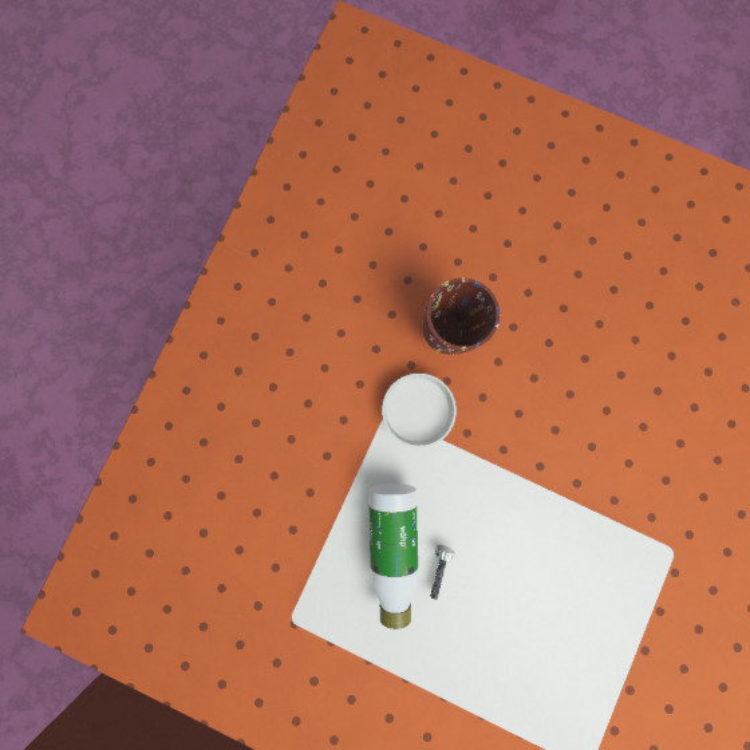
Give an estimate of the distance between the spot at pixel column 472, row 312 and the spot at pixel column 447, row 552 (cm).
23.6 centimetres

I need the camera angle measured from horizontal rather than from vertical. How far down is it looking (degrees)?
86°

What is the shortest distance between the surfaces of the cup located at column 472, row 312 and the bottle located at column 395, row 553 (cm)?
13.3 centimetres

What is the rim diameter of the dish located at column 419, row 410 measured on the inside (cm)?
7.0 centimetres

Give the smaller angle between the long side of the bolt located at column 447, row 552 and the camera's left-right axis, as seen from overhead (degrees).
75°

